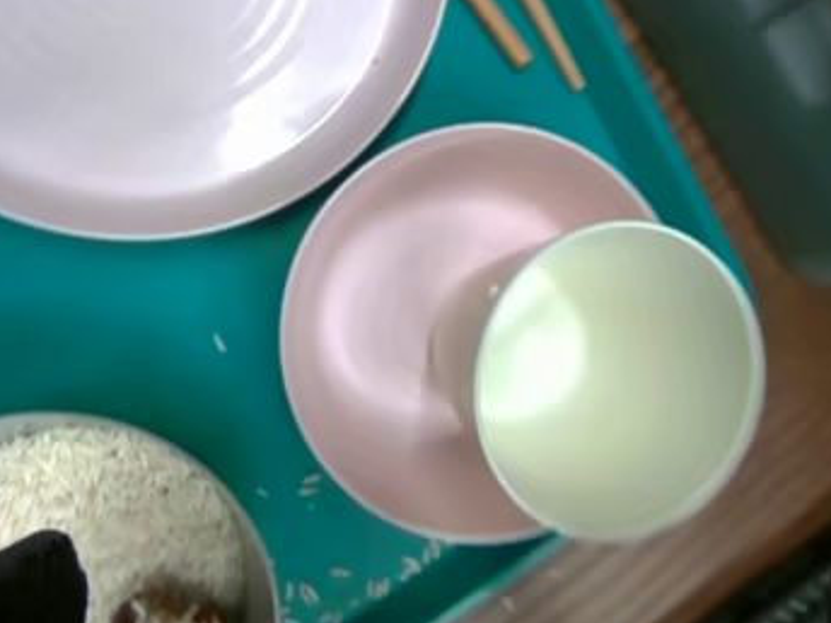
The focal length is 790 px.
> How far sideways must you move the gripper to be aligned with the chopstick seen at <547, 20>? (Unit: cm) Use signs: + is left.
-3.0
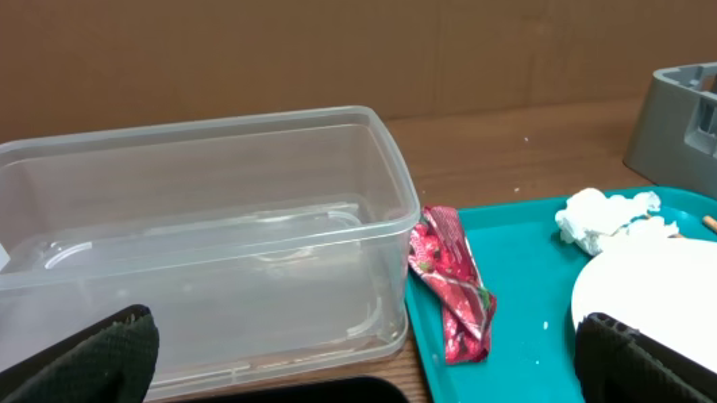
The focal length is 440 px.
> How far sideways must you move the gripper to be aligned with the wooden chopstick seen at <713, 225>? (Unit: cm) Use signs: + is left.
-30.0
